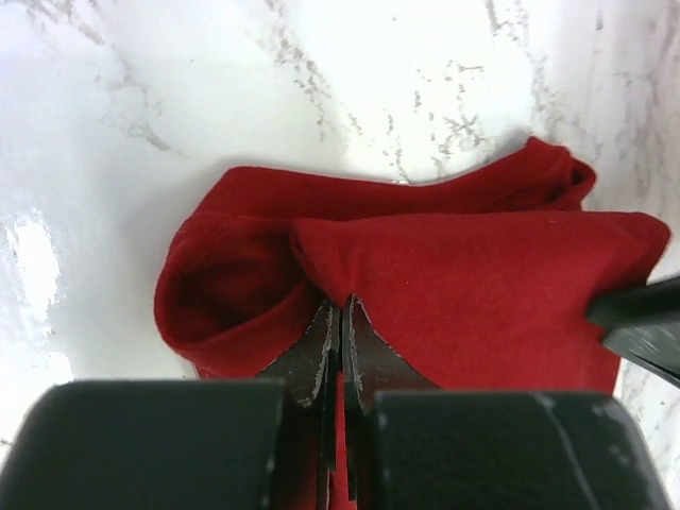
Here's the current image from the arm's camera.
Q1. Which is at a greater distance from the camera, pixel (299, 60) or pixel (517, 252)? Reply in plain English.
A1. Pixel (517, 252).

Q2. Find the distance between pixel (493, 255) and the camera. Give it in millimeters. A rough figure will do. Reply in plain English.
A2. Roughly 172 mm.

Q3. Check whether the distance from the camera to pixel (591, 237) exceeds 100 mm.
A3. yes

